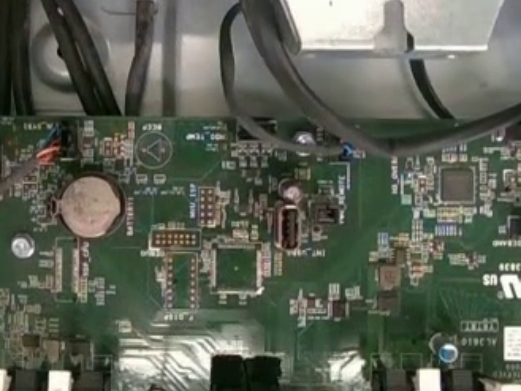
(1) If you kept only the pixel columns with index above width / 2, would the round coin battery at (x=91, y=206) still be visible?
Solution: No.
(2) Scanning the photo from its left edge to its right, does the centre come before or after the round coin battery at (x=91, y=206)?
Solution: After.
